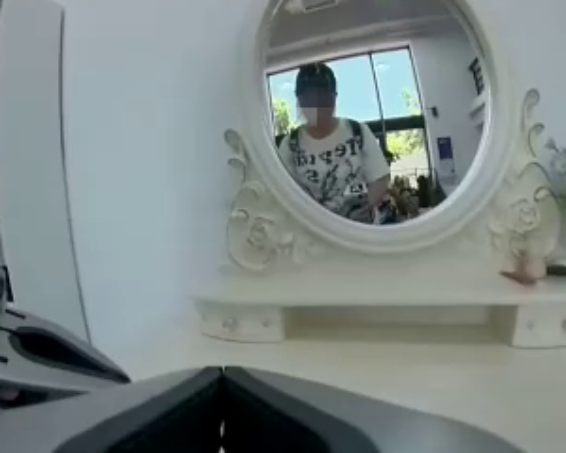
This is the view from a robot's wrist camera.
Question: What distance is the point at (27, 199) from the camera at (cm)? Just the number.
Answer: 62.4

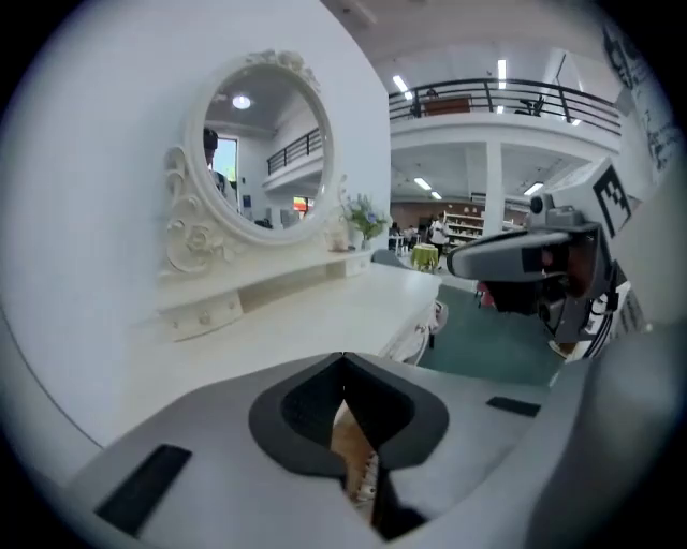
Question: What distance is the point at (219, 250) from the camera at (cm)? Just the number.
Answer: 38.2

